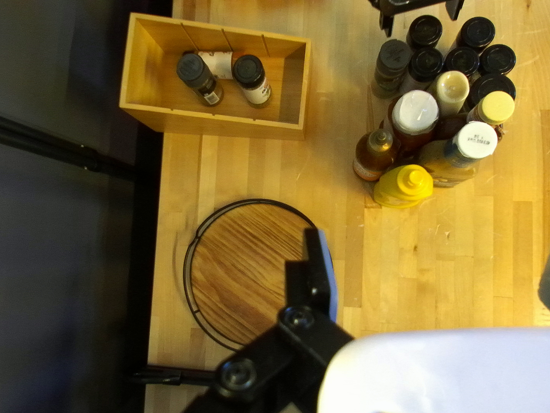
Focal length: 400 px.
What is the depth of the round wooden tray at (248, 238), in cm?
64.4
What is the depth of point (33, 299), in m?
0.63
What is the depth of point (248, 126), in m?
0.63
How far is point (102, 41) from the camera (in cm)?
79.6
